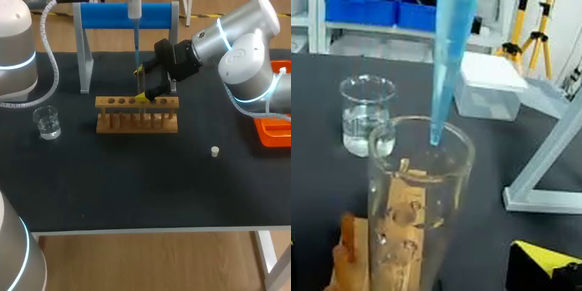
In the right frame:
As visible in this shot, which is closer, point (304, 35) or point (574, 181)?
point (574, 181)

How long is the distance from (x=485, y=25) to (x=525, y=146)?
1.716 meters

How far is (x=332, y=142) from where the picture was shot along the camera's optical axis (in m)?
0.379

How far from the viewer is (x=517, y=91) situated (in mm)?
460

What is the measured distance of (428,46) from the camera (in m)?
2.060

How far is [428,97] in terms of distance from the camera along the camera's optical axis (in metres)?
0.514

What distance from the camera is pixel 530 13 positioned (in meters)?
2.074

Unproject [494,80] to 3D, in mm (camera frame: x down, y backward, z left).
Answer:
(-101, -459, -92)

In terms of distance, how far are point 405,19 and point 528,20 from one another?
1064 millimetres

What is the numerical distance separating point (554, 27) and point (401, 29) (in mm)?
1306

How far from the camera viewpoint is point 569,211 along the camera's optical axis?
0.338 m

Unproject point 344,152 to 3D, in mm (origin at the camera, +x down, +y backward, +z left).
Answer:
(8, -367, 116)

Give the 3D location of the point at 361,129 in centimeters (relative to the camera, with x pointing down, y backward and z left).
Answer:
(-1.9, -33.6, 8.5)

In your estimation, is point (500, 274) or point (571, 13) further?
point (571, 13)

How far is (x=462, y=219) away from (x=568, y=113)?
153 millimetres

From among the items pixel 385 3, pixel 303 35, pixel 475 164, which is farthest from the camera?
pixel 303 35

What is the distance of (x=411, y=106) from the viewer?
1.581 feet

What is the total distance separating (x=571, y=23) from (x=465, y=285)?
96.09 inches

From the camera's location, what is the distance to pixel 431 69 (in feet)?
2.021

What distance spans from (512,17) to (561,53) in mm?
929

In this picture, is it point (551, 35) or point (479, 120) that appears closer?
point (479, 120)

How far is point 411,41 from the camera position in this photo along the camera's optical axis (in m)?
2.044

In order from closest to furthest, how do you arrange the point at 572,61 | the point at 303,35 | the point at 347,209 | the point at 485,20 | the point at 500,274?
the point at 500,274 → the point at 347,209 → the point at 303,35 → the point at 485,20 → the point at 572,61
